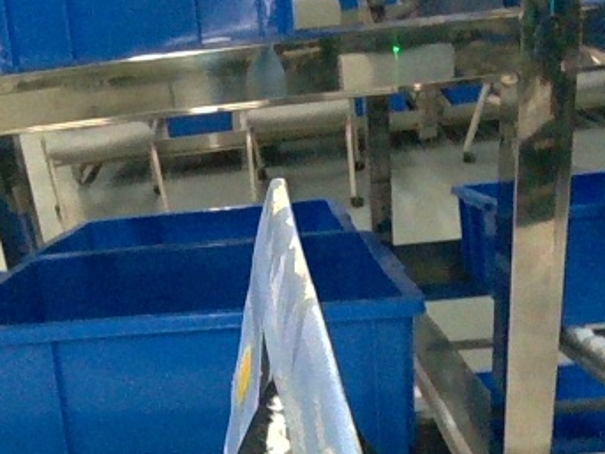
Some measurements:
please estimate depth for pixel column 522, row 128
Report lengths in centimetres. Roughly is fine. approximately 49 centimetres
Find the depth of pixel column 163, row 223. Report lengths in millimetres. approximately 1272 millimetres
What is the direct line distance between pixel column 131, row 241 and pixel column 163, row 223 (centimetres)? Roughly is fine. approximately 7 centimetres
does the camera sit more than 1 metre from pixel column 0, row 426 no
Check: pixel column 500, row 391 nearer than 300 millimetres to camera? no
